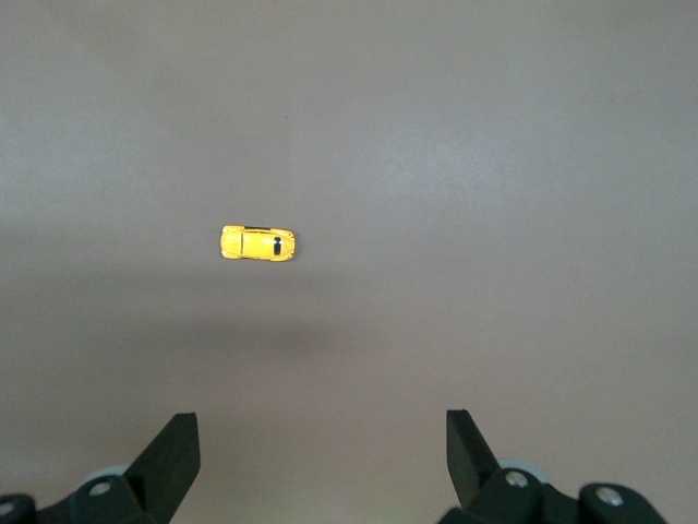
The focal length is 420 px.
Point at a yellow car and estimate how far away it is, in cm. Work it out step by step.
Location: (241, 240)
Edges: (220, 240), (293, 245)
Apparent size = sqrt((293 - 220)**2 + (245 - 240)**2) = 73 px
Real size ~ 10.2 cm
Distance from the camera = focal length * real size / apparent size = 420 * 10.2 / 73 = 58.7 cm
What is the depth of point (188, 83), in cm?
59.3
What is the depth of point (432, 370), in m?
0.636
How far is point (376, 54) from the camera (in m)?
0.582
